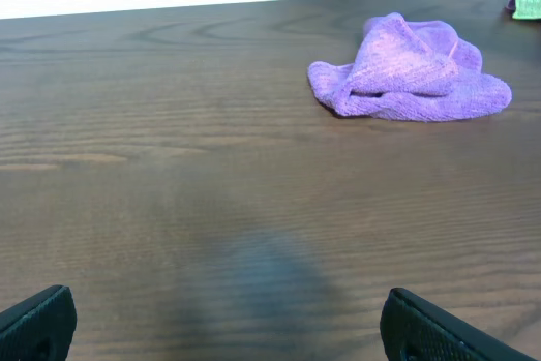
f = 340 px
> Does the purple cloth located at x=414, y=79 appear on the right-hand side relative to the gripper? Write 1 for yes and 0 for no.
1
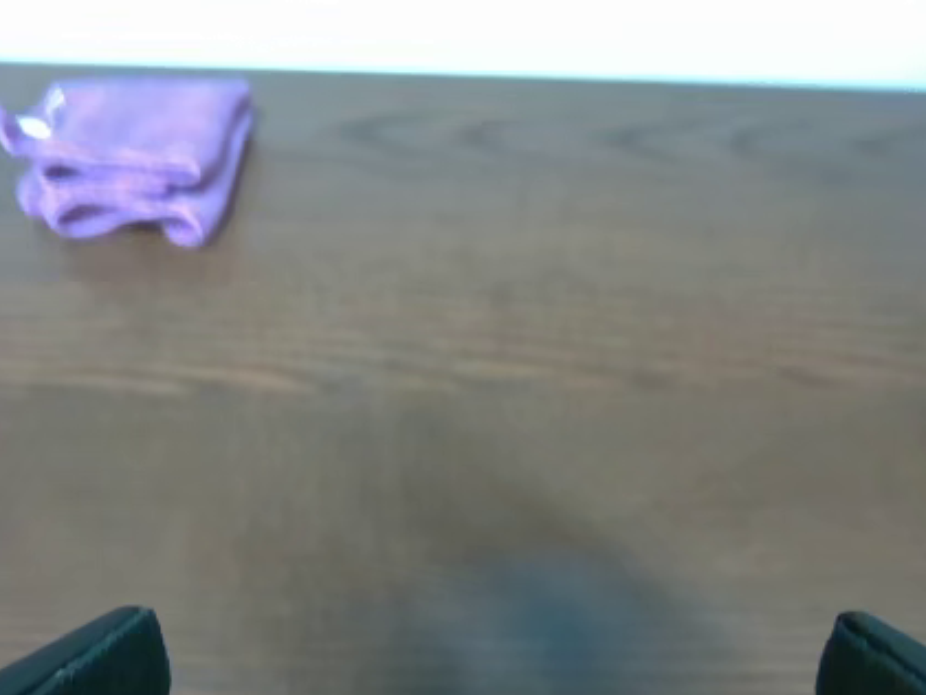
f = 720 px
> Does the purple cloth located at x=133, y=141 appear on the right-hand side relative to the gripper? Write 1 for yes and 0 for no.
0
